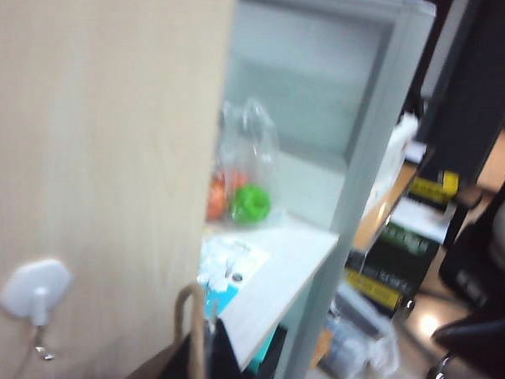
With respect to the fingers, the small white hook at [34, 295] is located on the left.
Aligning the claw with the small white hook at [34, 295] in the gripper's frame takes 3.7 inches to the left and 2.3 inches down.
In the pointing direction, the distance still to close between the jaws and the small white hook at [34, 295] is 2.6 inches.
